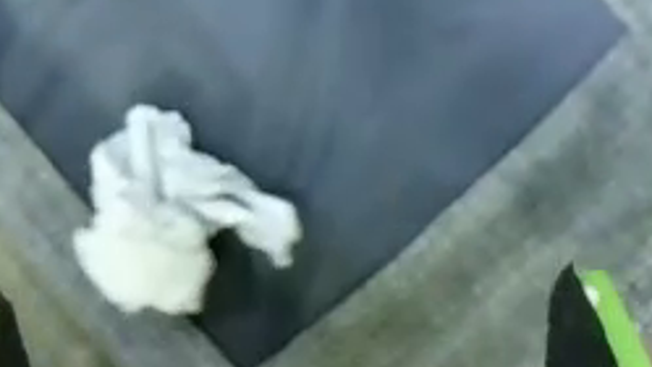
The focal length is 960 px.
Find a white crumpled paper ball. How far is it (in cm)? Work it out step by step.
Pixel: (171, 211)
Edges: (112, 303), (225, 162)
Span in the image = sqrt((225 - 112)**2 + (303 - 162)**2) = 181 px
True span ~ 5.5 cm
Distance from the camera = focal length * true span / span in the image = 960 * 5.5 / 181 = 29.2 cm
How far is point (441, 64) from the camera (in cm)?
27.8
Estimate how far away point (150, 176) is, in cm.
27.4
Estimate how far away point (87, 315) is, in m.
0.296
